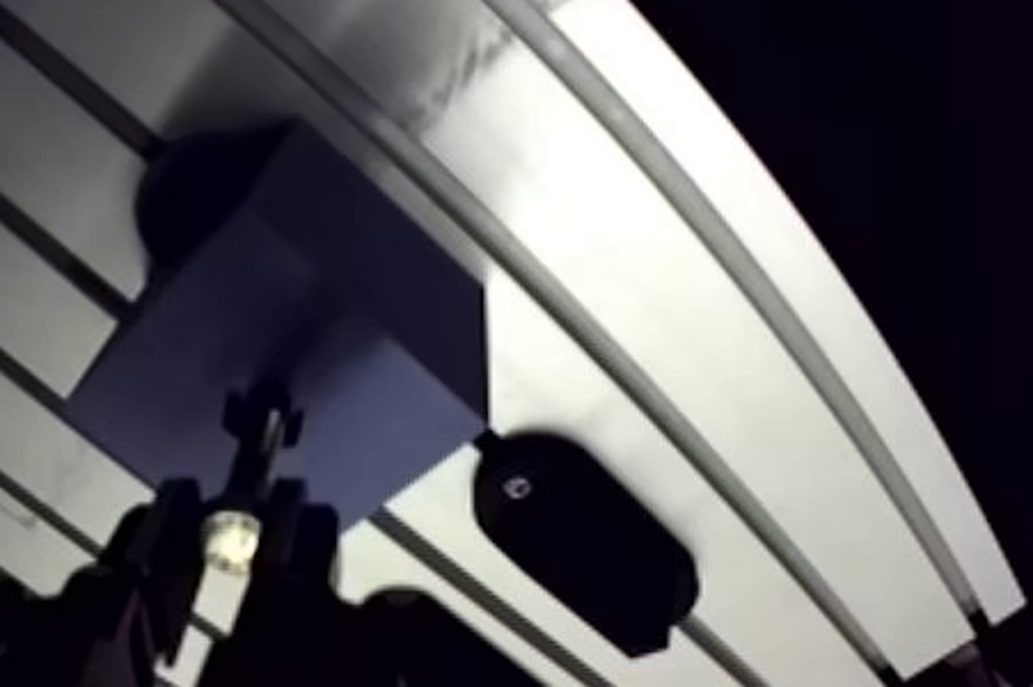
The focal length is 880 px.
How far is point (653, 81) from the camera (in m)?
0.215
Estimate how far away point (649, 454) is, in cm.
28.6
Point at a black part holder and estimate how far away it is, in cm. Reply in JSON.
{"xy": [582, 534], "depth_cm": 28.7}
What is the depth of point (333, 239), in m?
0.197
